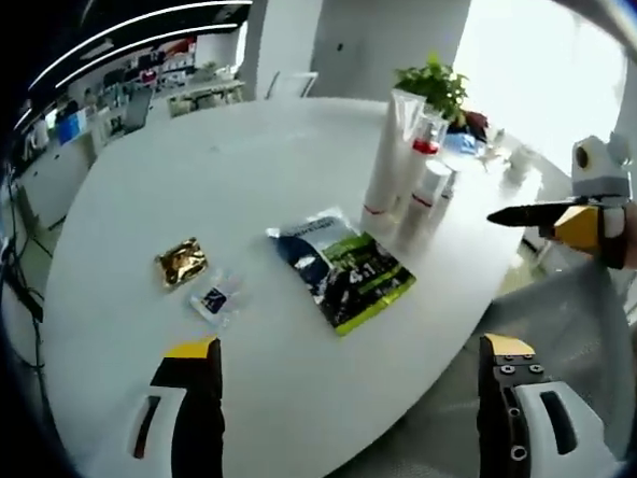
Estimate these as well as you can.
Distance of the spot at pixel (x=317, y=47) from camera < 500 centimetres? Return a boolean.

true

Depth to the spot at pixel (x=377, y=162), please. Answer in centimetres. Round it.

around 25 centimetres

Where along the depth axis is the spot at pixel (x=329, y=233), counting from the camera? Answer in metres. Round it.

around 0.30 metres

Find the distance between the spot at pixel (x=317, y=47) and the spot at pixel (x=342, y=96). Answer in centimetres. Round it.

around 93 centimetres

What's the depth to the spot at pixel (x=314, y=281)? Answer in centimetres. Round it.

around 24 centimetres

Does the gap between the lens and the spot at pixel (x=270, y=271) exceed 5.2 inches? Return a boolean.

true

